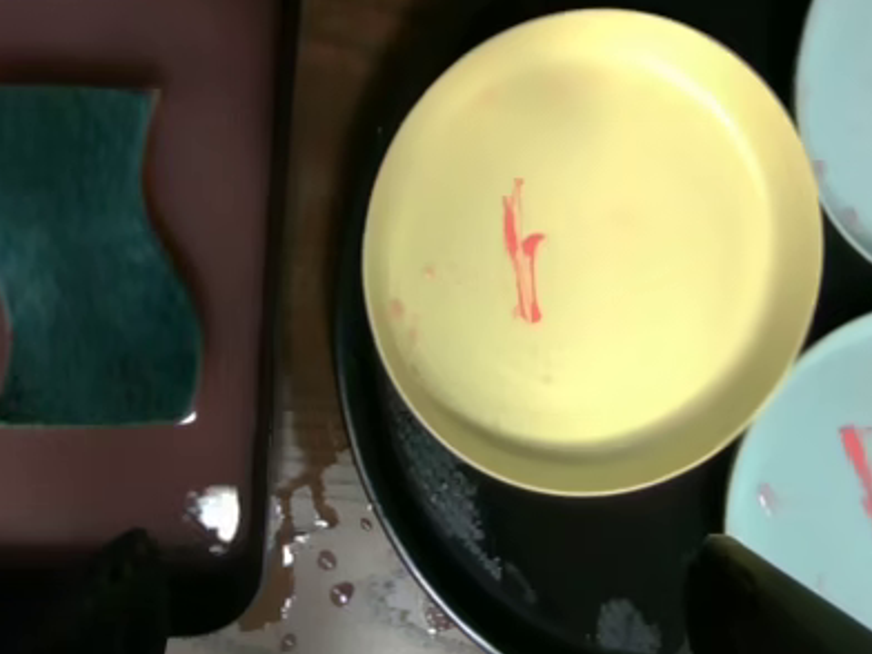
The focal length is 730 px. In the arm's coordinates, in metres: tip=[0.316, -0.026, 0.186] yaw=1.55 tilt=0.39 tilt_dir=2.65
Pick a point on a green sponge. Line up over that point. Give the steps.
Green sponge: pixel (38, 154)
Where the gripper would land: (334, 351)
Error right in the picture ≈ -0.096 m
Error up in the picture ≈ 0.069 m
Picture right, in the arm's axes = (cos(yaw), sin(yaw)) = (cos(1.55), sin(1.55)) = (0.021, 1.000)
Picture up, in the arm's axes = (-sin(yaw), cos(yaw)) = (-1.000, 0.021)
Move = error right × picture right + error up × picture up = -0.096 × (0.021, 1.000) + 0.069 × (-1.000, 0.021) = (-0.071, -0.095) m
Target = tip + move = (0.316, -0.026) + (-0.071, -0.095) = (0.245, -0.121) m
Distance to move = √((-0.071)² + (-0.095)²) = 0.119 m
Lined up before moving (within 0.02 m)? 0.119 ≥ 0.02, so no
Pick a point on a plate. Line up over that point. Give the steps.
Plate: pixel (592, 232)
Where the gripper would land: (334, 351)
Error right in the picture ≈ 0.104 m
Error up in the picture ≈ 0.046 m
Picture right, in the arm's axes = (cos(yaw), sin(yaw)) = (cos(1.55), sin(1.55)) = (0.021, 1.000)
Picture up, in the arm's axes = (-sin(yaw), cos(yaw)) = (-1.000, 0.021)
Move = error right × picture right + error up × picture up = 0.104 × (0.021, 1.000) + 0.046 × (-1.000, 0.021) = (-0.044, 0.105) m
Target = tip + move = (0.316, -0.026) + (-0.044, 0.105) = (0.272, 0.079) m
Distance to move = √((-0.044)² + 0.105²) = 0.114 m
Lined up before moving (within 0.02 m)? 0.114 ≥ 0.02, so no
